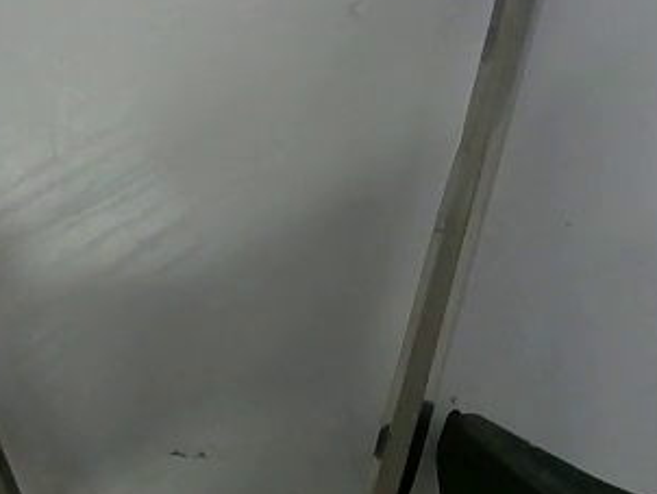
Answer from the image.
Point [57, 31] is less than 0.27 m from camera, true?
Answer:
Yes.
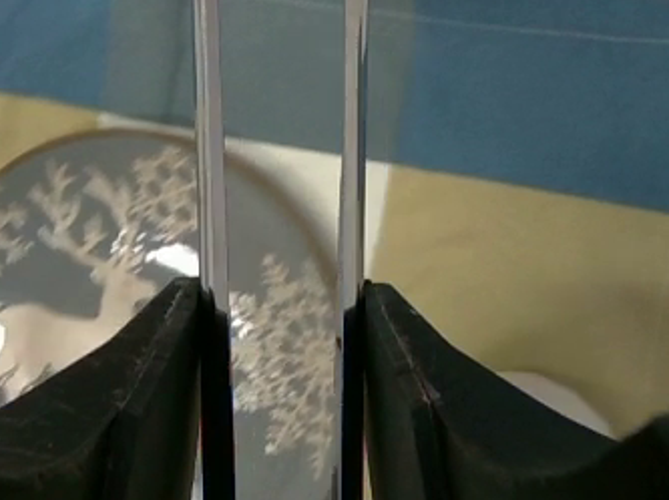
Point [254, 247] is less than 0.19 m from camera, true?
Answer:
No.
